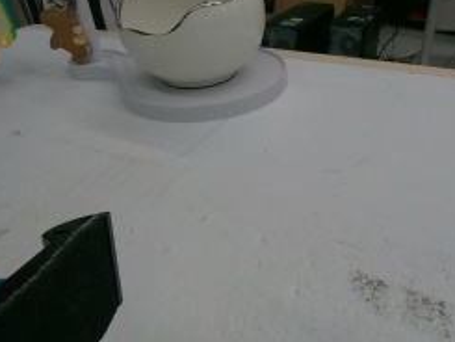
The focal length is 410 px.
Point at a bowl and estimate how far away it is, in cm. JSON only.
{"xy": [192, 30], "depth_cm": 31.8}
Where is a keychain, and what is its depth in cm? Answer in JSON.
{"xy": [58, 15], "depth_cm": 41.3}
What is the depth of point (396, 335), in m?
0.184
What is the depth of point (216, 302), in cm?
20.4
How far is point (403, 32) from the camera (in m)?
2.315
